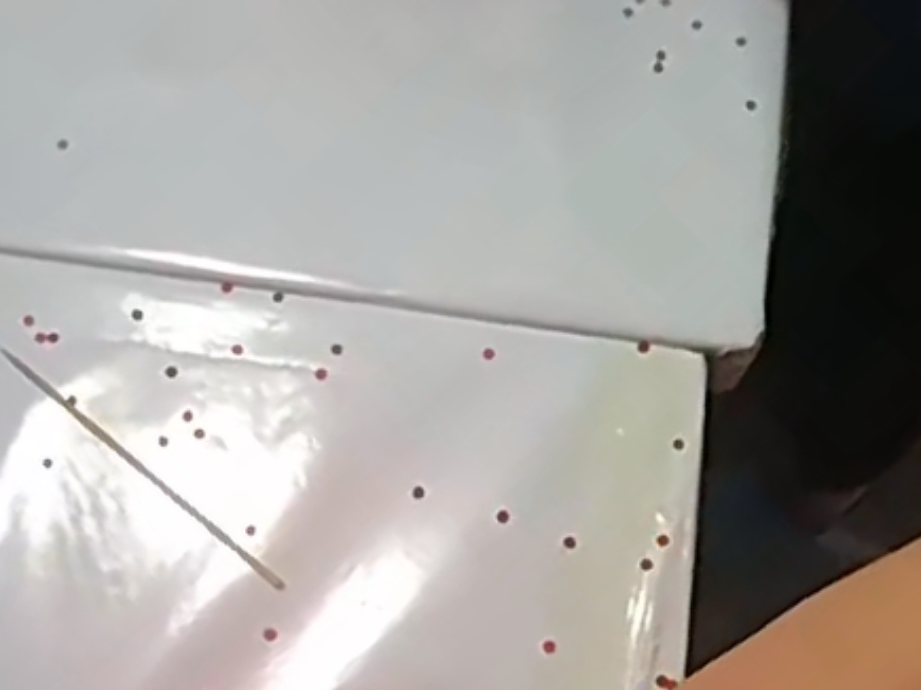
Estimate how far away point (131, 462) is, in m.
0.505
